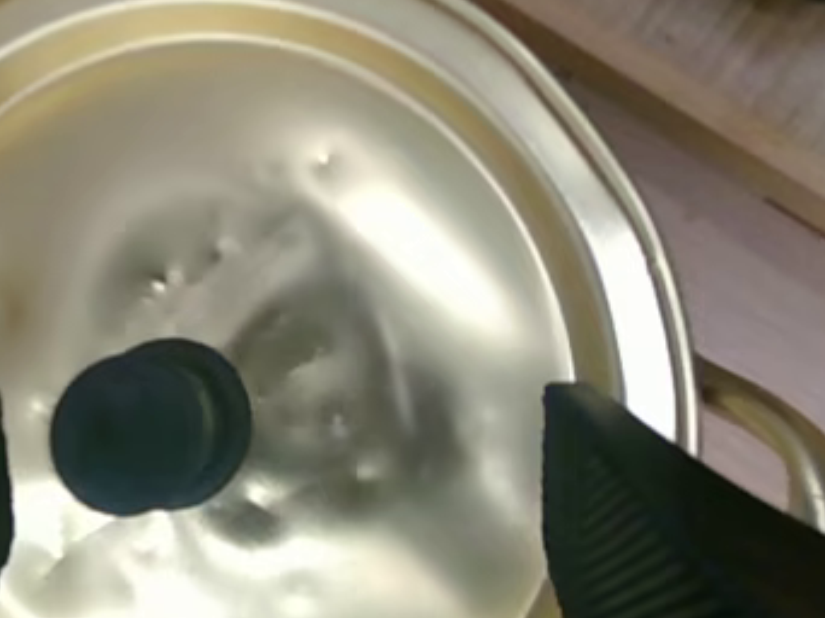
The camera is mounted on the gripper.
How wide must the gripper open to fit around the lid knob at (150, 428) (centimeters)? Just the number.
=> 3.2
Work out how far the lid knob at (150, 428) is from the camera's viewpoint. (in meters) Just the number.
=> 0.136
